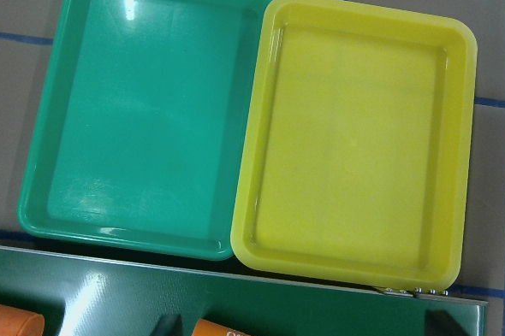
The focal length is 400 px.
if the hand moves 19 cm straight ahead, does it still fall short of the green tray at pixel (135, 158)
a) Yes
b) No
a)
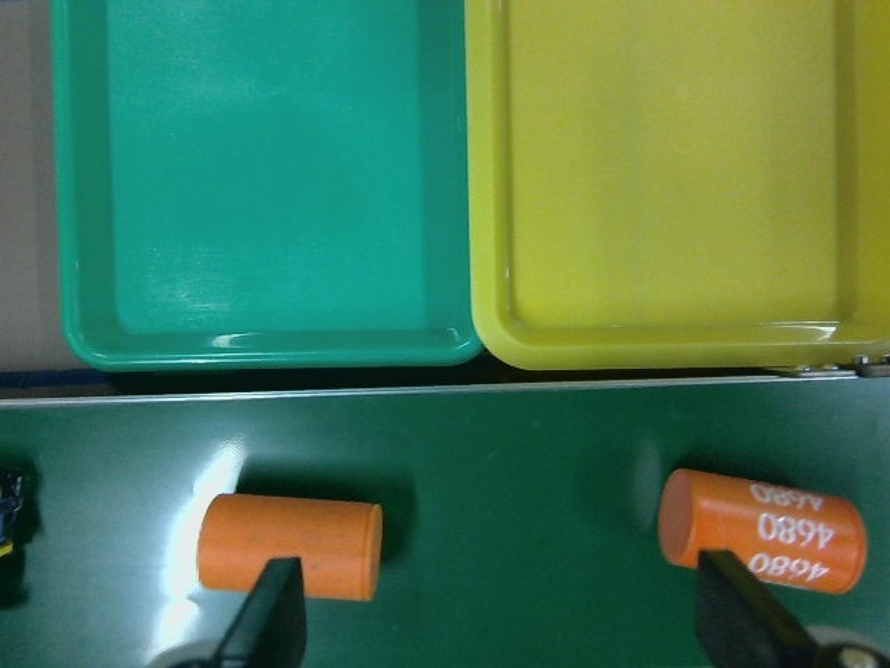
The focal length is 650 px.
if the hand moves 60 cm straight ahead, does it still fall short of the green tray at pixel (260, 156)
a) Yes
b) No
b)
